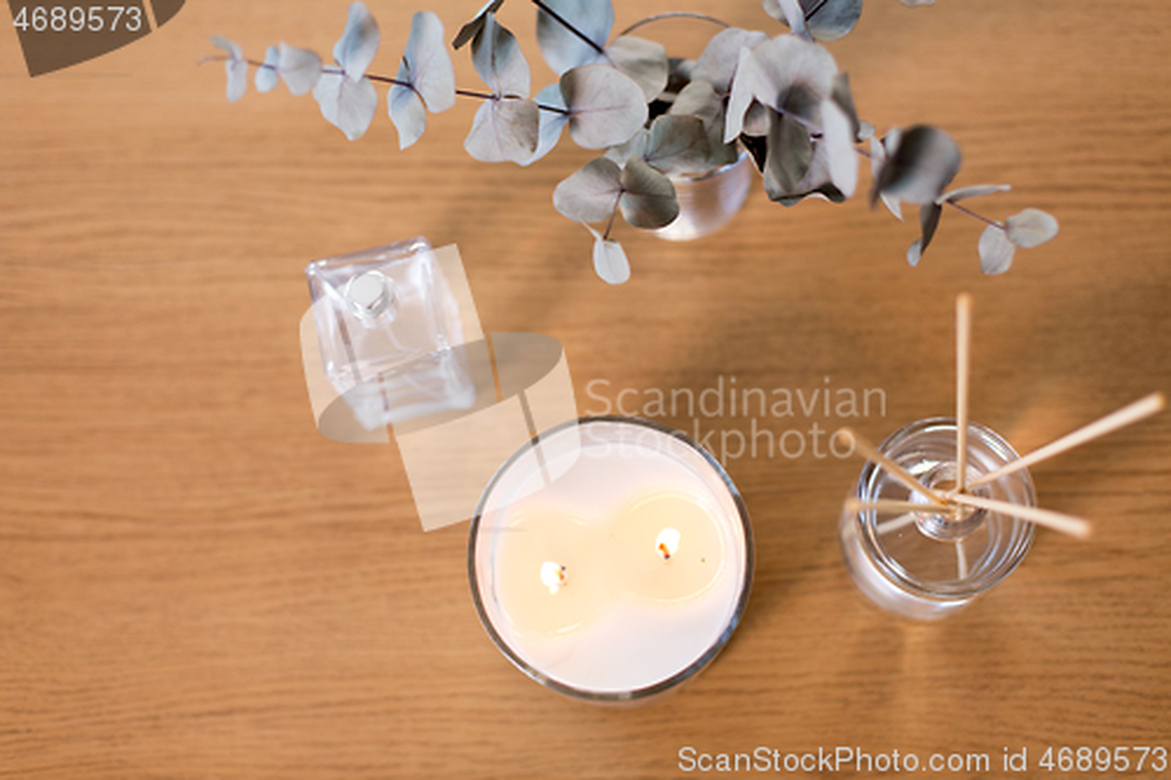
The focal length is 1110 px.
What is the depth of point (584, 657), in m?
0.42
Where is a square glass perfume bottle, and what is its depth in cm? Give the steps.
Pixel: (389, 333)
Opposite edges: (354, 254), (427, 413)
Size in pixels = √((427 - 354)² + (413 - 254)²) = 175 px
Actual size ≈ 7.2 cm
Distance = focal length · actual size / size in pixels = 1110 · 7.2 / 175 = 45.7 cm
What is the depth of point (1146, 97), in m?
0.47
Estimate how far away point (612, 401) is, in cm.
46.2
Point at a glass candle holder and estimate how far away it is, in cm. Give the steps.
Pixel: (610, 558)
Opposite edges: (596, 701), (626, 418)
Size in pixels = √((626 - 596)² + (701 - 418)²) = 285 px
Actual size ≈ 11.0 cm
Distance = focal length · actual size / size in pixels = 1110 · 11.0 / 285 = 42.8 cm
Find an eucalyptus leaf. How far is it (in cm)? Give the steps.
Pixel: (422, 80)
Opposite edges: (408, 146), (434, 15)
Size in pixels = √((434 - 408)² + (146 - 15)²) = 134 px
Actual size ≈ 4.3 cm
Distance = focal length · actual size / size in pixels = 1110 · 4.3 / 134 = 35.6 cm
